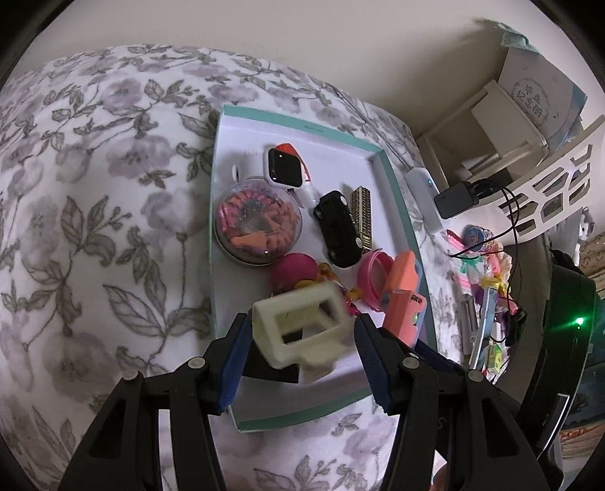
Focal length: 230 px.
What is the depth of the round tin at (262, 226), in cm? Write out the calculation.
Physical size ≈ 6.8 cm
Edges: (218, 203), (295, 243)
Size in pixels = sqrt((295 - 218)^2 + (243 - 203)^2) = 87 px
Distance from the camera = focal length * physical size / size in pixels = 230 * 6.8 / 87 = 18.0 cm
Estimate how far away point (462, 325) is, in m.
0.321
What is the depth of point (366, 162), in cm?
31.3
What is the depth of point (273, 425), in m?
0.131
